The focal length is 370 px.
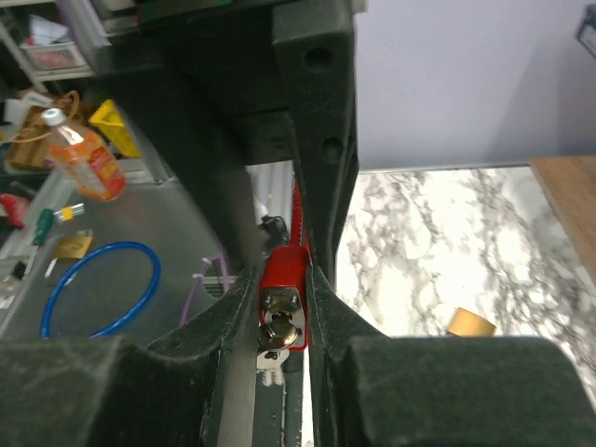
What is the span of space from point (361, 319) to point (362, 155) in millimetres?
744

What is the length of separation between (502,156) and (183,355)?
2.855 ft

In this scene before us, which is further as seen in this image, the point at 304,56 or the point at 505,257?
the point at 505,257

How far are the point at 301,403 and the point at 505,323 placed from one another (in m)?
0.322

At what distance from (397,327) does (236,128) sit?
0.476m

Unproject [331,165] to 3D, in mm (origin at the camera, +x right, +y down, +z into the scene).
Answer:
(11, -21, 126)

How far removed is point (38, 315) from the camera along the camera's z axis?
626mm

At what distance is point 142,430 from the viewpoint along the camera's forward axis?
45mm

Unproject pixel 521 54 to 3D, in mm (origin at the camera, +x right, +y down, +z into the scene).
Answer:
(374, -290, 613)

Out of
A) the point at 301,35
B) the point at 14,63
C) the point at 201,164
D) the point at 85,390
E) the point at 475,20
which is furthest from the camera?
the point at 14,63

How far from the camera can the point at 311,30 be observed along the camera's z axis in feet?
0.302

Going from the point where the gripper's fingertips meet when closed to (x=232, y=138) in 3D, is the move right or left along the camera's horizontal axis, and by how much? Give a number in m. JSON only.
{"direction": "left", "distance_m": 0.024}

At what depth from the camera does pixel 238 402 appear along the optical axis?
9.4cm

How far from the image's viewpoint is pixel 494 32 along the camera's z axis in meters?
0.586

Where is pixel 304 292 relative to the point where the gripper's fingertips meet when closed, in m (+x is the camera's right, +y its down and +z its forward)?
(0.008, 0.006, -0.010)

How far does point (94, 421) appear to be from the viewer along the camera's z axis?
0.114ft

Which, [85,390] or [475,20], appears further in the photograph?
[475,20]

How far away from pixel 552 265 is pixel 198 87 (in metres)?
0.656

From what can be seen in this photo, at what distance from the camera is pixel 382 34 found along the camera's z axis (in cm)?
59.7

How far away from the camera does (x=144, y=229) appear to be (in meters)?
0.729

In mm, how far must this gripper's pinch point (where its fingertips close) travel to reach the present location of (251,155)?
66

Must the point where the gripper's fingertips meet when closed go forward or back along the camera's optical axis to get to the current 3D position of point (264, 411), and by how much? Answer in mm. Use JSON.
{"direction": "forward", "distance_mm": 350}

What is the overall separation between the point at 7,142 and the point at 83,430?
8.494 feet

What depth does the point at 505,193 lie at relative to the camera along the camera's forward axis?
698mm

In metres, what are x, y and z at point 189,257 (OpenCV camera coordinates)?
(-0.205, 0.059, 0.674)

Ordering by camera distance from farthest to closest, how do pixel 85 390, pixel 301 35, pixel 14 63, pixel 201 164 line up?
1. pixel 14 63
2. pixel 201 164
3. pixel 301 35
4. pixel 85 390

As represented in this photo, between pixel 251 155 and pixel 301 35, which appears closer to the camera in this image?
pixel 301 35
